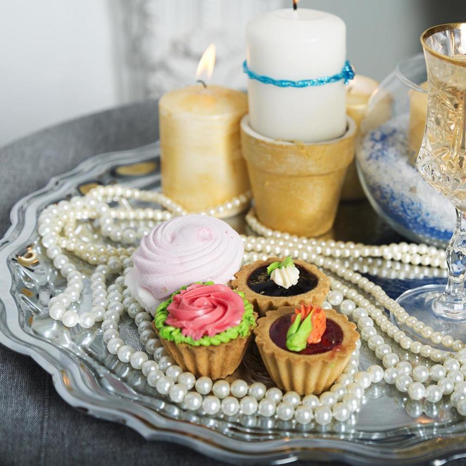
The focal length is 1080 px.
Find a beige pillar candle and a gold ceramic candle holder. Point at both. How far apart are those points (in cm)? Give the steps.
Beige pillar candle: pixel (201, 146), depth ~ 65.9 cm
Gold ceramic candle holder: pixel (297, 178), depth ~ 64.4 cm
Gap across the image ~ 6.2 cm
Depth gap = 65.9 - 64.4 = 1.5 cm
Distance = sqrt(gap across the image**2 + depth gap**2) = sqrt(6.2**2 + 1.5**2) = 6.4 cm
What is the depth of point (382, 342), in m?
0.568
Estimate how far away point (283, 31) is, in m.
0.616
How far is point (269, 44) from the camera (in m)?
0.619
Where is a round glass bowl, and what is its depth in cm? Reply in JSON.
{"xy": [408, 185], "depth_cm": 63.7}
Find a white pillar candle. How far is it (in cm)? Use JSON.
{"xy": [296, 62], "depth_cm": 62.3}
